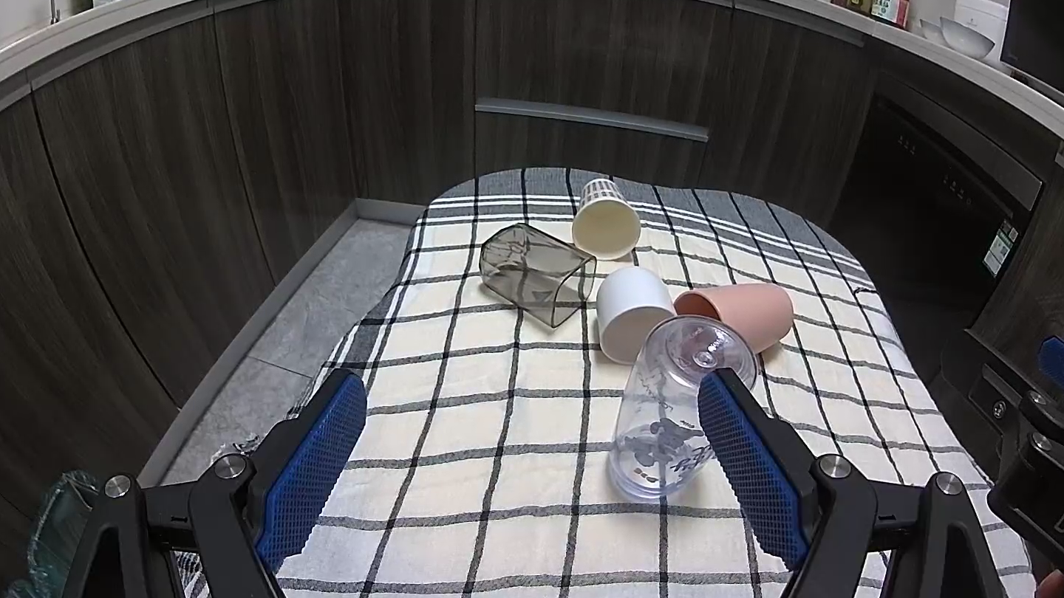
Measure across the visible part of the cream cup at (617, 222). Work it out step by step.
Real size ≈ 7.3 cm
Edges: (577, 210), (641, 230)
Size in the image = √((641 - 577)² + (230 - 210)²) = 67 px
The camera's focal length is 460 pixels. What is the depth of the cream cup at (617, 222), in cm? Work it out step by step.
Distance from the camera = focal length × real size / size in the image = 460 × 7.3 / 67 = 50.1 cm
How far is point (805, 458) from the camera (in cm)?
7.1
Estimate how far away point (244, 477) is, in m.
0.063
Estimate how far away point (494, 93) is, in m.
1.094
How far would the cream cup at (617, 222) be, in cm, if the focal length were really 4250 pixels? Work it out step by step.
Distance from the camera = focal length × real size / size in the image = 4250 × 7.3 / 67 = 463.1 cm
